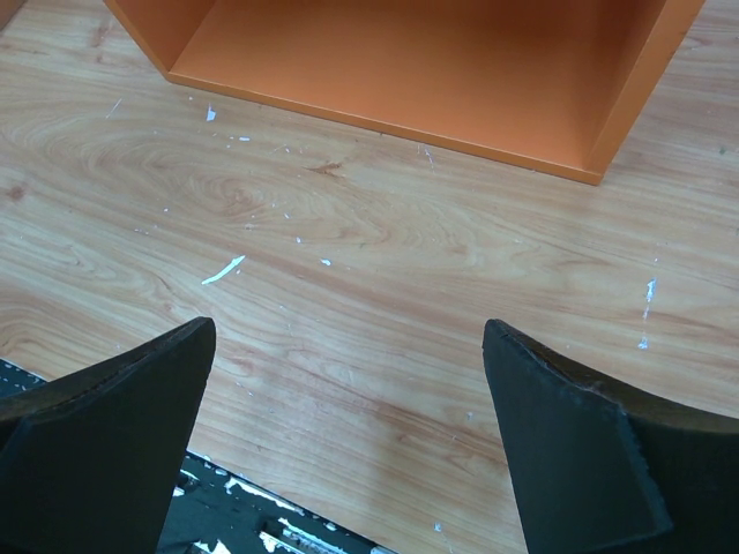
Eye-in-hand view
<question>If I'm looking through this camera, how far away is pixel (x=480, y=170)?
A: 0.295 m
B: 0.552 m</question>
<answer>A: 0.295 m</answer>
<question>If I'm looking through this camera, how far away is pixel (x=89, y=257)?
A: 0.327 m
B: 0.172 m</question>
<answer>A: 0.327 m</answer>
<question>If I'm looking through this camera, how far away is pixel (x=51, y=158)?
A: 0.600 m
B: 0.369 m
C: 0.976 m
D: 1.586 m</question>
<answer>B: 0.369 m</answer>
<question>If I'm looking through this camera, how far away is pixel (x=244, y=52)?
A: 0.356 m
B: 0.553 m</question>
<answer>A: 0.356 m</answer>
